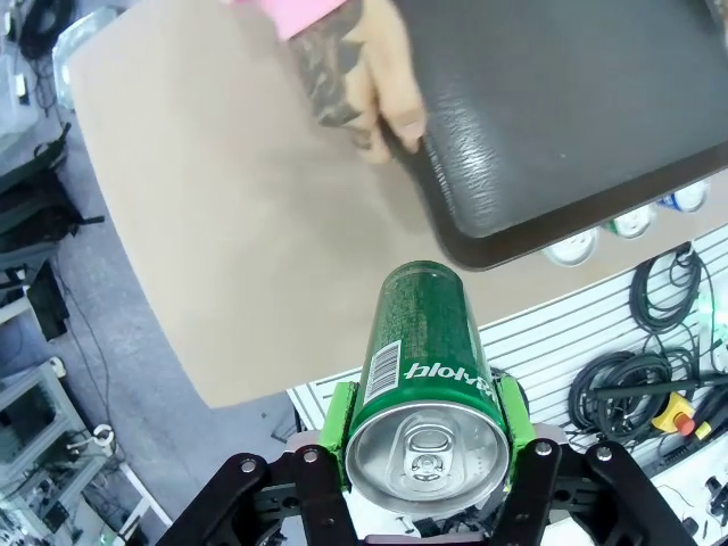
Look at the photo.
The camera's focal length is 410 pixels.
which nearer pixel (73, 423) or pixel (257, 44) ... pixel (257, 44)
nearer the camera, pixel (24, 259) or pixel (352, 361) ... pixel (352, 361)
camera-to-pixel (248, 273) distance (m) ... 0.523
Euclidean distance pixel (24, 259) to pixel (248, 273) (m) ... 1.560
